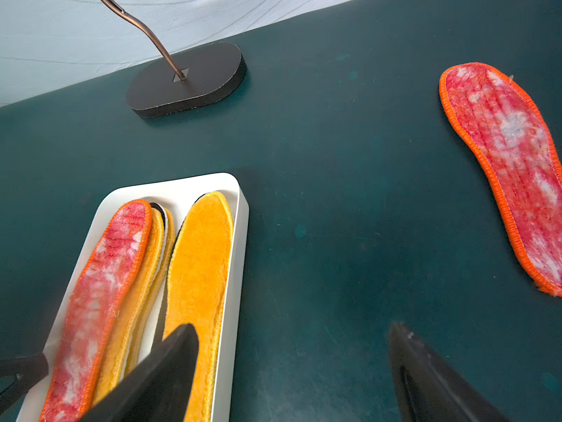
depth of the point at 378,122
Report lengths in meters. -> 0.292 m from the camera.
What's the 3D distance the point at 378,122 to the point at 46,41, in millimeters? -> Roughly 650 mm.
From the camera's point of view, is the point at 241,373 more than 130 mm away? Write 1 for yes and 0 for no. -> 1
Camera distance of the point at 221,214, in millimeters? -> 253 mm from the camera.
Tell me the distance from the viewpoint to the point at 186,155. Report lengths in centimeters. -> Roughly 35.0 cm from the viewpoint.
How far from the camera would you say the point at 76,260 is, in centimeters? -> It's about 31.9 cm away.
